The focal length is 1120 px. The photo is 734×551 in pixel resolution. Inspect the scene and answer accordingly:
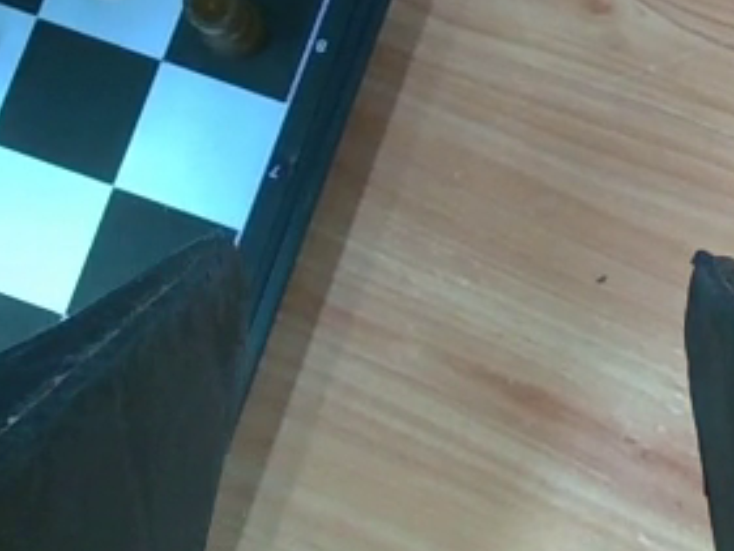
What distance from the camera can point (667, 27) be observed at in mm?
310

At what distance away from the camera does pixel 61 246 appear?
0.305 metres

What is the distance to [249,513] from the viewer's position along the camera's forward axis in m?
0.323

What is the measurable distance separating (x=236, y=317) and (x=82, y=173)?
16.8cm

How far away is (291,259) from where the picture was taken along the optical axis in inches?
11.85

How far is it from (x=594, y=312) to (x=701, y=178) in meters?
0.049

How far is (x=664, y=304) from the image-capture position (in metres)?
0.311

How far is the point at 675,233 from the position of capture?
0.311 m

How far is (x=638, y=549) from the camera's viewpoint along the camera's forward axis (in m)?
0.313

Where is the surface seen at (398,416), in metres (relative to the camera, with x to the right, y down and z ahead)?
(0.010, 0.038, 0.319)

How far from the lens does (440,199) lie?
31.7 centimetres

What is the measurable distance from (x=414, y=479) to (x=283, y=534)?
38 mm

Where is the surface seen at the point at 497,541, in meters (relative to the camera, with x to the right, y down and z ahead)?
(0.037, 0.072, 0.317)

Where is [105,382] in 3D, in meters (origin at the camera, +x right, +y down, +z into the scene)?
(-0.022, 0.009, 0.104)

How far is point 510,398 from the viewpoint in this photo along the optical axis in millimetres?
316

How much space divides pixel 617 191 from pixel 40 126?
6.20 inches

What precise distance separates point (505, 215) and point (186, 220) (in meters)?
0.087
